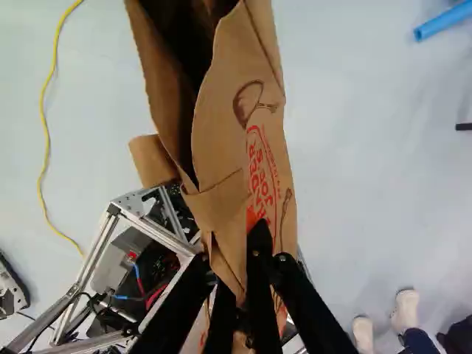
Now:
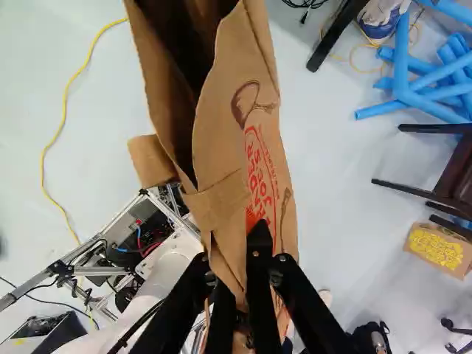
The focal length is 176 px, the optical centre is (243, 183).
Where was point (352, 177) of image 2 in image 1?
[428, 127]
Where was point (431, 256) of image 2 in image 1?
out of view
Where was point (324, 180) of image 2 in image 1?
[386, 140]
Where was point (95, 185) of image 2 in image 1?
[99, 207]
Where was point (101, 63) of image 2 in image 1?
[69, 60]
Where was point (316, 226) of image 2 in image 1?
[383, 206]
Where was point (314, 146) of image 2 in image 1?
[363, 94]
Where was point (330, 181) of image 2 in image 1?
[396, 140]
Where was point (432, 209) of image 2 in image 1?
out of view
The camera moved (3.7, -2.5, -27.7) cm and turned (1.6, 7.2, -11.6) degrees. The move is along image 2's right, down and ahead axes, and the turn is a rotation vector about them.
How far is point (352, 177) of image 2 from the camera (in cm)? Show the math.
Same point in image 1: (428, 127)
Lens distortion: too large to triangulate
Depth ≈ 112.5 cm
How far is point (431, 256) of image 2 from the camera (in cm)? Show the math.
Same point in image 1: out of view, so can't triangulate
Depth ≈ 106.9 cm
